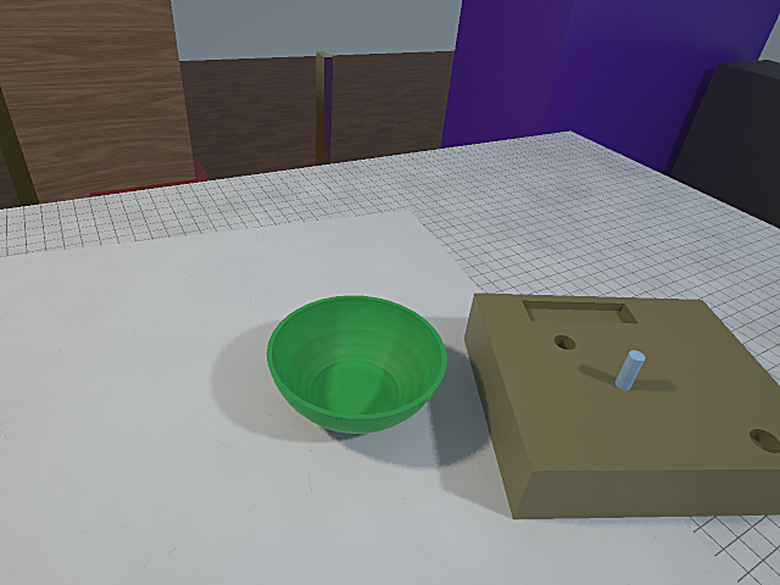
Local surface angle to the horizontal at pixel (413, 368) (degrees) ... 51
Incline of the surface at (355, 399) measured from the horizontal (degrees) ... 0
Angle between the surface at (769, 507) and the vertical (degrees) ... 0
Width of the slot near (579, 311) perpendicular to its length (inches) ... 1
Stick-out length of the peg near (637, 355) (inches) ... 1
